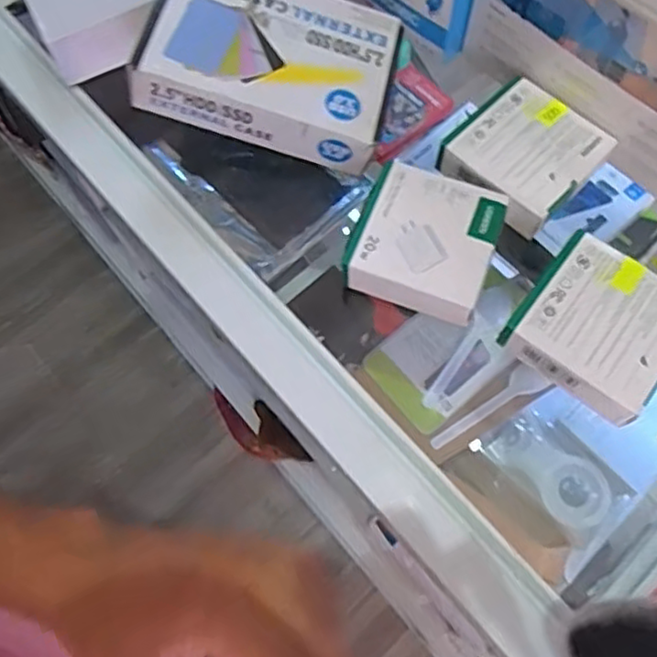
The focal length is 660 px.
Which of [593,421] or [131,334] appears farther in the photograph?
[131,334]

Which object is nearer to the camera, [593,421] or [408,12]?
[408,12]

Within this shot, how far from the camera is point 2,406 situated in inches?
56.79

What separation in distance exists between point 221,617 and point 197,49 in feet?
0.966

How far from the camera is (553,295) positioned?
35.3cm

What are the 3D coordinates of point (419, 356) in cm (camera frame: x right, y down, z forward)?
(8.4, 2.3, 62.1)

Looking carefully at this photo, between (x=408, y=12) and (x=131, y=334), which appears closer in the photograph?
(x=408, y=12)

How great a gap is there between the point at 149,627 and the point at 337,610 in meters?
1.113

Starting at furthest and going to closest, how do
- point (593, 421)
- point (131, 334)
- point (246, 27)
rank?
point (131, 334) > point (593, 421) > point (246, 27)

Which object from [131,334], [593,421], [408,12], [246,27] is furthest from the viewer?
[131,334]

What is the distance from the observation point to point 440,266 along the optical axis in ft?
1.187

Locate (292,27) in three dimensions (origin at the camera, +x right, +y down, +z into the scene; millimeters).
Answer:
(-22, -189, 393)

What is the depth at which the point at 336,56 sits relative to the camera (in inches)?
15.58

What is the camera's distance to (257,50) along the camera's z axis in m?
0.382

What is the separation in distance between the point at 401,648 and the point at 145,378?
0.740 m

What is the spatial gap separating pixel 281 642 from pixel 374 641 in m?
1.112

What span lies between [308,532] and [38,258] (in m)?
0.887

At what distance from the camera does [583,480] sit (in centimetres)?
73.9

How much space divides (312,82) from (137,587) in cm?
28.3

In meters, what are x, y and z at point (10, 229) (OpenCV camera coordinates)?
(-0.763, -0.244, 1.563)

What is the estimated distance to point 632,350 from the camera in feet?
1.119

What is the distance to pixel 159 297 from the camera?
1.240 meters

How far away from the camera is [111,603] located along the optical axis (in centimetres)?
30.4
